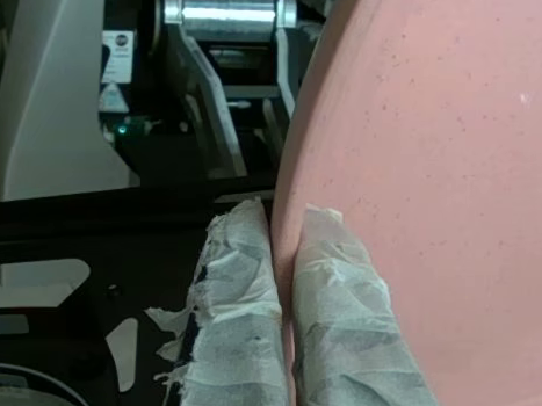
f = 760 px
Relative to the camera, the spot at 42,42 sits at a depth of 0.804 m.
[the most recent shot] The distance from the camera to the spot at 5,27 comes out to 0.806 m.
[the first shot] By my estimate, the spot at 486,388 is 0.206 m from the camera.
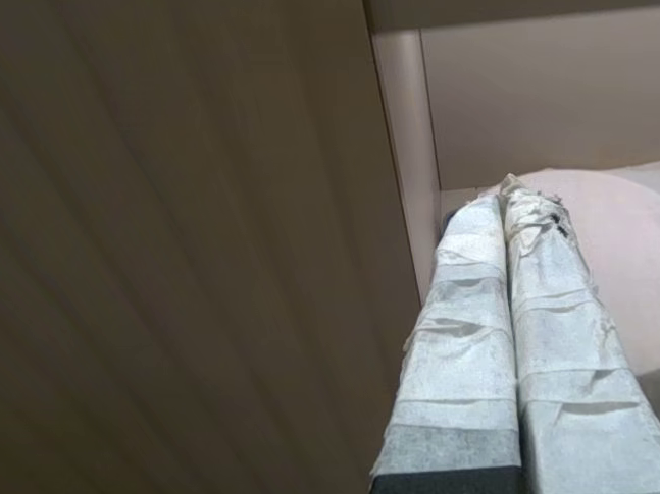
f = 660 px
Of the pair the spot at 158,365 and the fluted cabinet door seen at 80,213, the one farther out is the spot at 158,365.
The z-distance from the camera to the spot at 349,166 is 0.294 m.
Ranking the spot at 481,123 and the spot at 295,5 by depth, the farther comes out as the spot at 481,123.
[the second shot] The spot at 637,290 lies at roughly 0.508 m from the camera.
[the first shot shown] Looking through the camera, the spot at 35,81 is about 0.809 m away.
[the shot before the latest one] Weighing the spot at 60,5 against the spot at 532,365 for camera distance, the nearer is the spot at 532,365.
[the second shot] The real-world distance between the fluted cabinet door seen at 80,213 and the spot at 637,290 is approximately 0.413 m.
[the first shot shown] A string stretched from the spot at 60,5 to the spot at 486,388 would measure 0.700 m.
